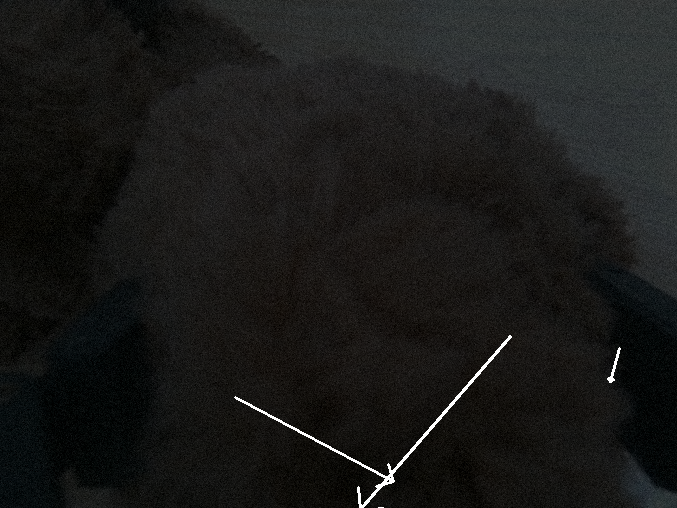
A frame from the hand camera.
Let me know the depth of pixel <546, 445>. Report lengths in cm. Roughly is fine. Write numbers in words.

six centimetres

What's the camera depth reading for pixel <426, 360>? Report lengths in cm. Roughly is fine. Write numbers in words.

seven centimetres

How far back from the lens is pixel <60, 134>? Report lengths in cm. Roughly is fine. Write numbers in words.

thirteen centimetres

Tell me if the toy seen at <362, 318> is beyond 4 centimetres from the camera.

yes

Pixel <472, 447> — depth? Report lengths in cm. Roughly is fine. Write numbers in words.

six centimetres

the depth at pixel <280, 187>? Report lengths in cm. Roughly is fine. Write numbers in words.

eight centimetres

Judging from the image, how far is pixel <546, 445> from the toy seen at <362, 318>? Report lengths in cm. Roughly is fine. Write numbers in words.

three centimetres

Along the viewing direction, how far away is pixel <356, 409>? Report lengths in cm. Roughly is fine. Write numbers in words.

six centimetres

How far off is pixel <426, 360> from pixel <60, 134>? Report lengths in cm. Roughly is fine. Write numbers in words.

twelve centimetres

